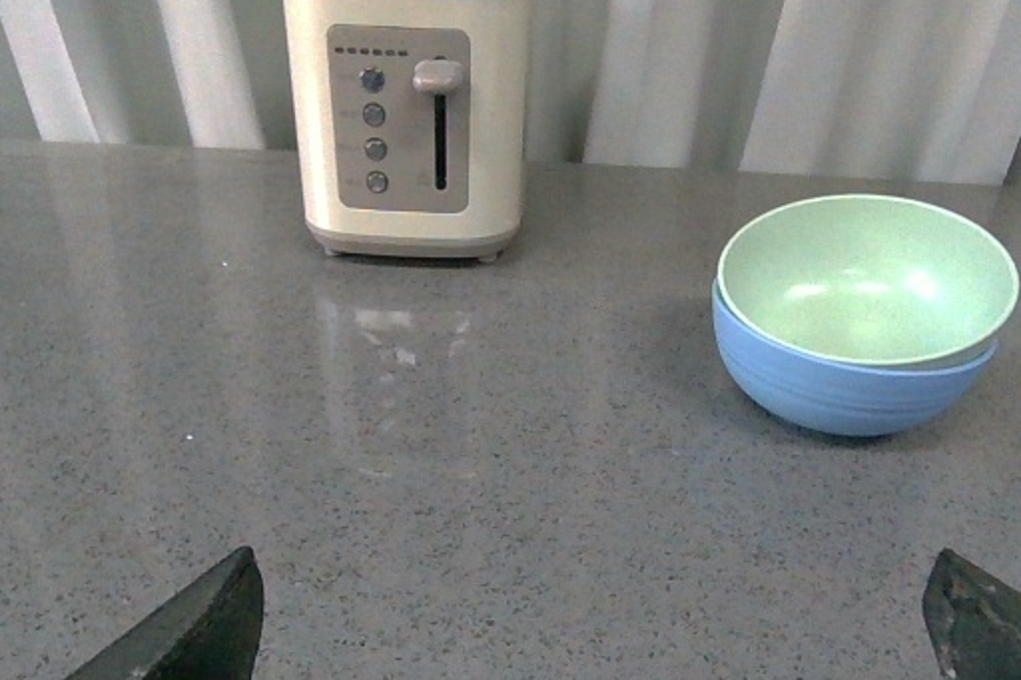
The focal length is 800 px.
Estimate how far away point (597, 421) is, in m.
0.399
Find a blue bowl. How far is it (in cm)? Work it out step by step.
Position in the image: (828, 397)
Edge pixels: (717, 346), (957, 397)
Size in the image = sqrt((957 - 717)**2 + (397 - 346)**2) = 245 px
True size ~ 10.9 cm
Distance = focal length * true size / size in the image = 800 * 10.9 / 245 = 35.6 cm
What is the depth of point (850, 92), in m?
0.751
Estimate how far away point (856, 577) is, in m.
0.314
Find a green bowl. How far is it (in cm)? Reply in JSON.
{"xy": [864, 280], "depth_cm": 43.5}
